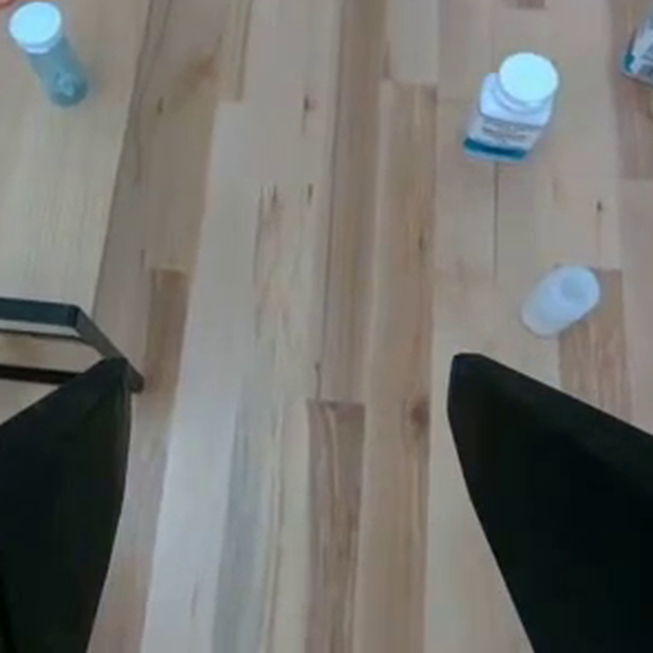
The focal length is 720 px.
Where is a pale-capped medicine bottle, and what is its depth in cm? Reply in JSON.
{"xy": [512, 113], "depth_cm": 48.6}
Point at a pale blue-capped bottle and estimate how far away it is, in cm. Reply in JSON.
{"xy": [36, 23], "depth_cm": 36.1}
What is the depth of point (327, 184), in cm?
54.9
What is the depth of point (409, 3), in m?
0.60
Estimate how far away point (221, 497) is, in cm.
47.7
